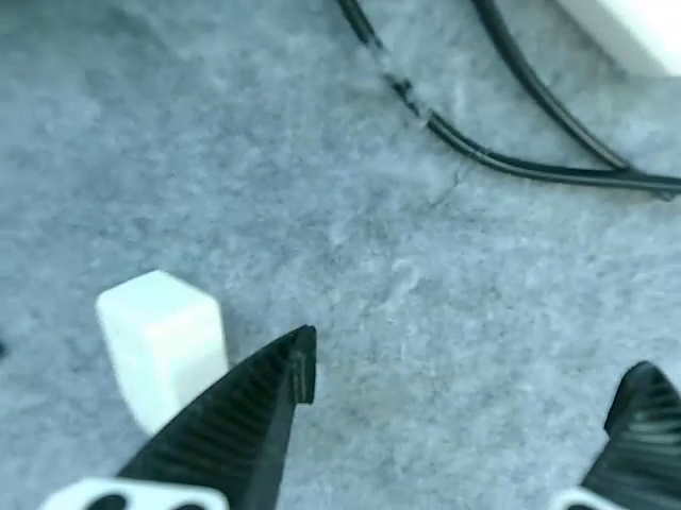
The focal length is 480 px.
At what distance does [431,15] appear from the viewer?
0.384 ft

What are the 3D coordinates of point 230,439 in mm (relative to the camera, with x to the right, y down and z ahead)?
(-22, 34, 90)

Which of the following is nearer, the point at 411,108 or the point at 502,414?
the point at 411,108

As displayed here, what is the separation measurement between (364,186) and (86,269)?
0.087 metres

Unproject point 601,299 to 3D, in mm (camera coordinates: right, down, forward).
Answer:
(77, 13, 149)

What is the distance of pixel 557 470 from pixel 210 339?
0.133 metres

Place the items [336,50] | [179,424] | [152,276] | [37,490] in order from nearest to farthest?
[179,424] < [336,50] < [152,276] < [37,490]

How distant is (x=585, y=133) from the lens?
125 mm

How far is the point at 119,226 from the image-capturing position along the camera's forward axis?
13.9cm

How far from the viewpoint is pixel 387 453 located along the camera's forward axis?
0.175 metres

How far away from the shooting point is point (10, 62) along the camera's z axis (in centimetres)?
12.1

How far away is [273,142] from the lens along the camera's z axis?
12.9 centimetres

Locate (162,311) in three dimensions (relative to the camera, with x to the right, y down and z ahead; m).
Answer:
(-0.052, 0.015, 0.132)

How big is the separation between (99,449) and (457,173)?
155 millimetres

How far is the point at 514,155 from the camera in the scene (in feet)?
0.429

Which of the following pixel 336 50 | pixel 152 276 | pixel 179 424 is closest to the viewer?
pixel 179 424

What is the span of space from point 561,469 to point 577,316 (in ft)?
0.212

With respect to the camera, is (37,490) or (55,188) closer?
(55,188)

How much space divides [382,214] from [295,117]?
36mm

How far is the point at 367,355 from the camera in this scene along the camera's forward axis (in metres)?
0.157

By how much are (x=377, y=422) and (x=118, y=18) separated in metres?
0.143

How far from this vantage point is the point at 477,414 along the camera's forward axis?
167mm

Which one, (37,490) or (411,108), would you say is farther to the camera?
(37,490)
